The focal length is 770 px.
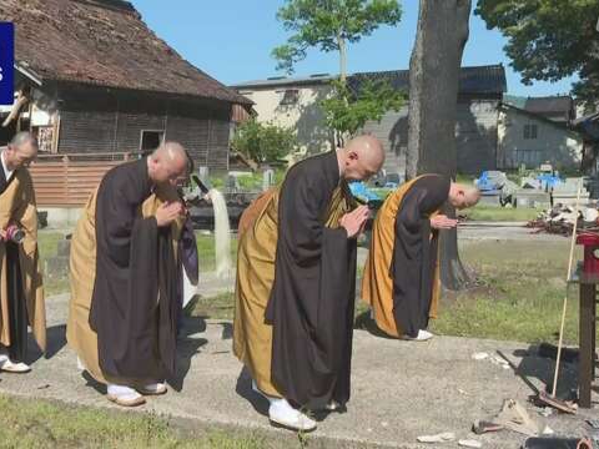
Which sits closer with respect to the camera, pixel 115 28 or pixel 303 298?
pixel 303 298

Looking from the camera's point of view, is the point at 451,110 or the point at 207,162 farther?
the point at 207,162

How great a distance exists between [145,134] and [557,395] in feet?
66.2

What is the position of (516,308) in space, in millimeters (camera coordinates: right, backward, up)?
(2406, -8586, -936)

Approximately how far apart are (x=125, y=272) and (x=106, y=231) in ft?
0.96

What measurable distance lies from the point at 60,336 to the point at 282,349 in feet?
11.3

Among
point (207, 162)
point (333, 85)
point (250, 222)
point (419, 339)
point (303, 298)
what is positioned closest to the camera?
point (303, 298)

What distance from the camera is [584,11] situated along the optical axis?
1176 inches

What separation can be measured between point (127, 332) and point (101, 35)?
22193mm

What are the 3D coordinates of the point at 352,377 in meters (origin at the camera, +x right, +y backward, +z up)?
(0.39, -5.73, -1.13)

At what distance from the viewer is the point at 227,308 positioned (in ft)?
28.5

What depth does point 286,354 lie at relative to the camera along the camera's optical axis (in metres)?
4.47

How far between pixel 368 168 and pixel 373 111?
32.6 meters

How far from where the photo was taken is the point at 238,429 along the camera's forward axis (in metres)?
4.63

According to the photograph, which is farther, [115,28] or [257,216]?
[115,28]

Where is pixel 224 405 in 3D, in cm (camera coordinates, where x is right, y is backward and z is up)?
(-49, -505, -119)

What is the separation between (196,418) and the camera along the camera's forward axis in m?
4.80

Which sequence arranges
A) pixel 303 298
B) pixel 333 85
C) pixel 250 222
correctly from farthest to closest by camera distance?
1. pixel 333 85
2. pixel 250 222
3. pixel 303 298

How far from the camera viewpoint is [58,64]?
69.2 ft

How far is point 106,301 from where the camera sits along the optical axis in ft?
16.4

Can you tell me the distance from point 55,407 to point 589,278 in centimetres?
346

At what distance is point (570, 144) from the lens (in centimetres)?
4486

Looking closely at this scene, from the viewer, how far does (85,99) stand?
71.4 feet
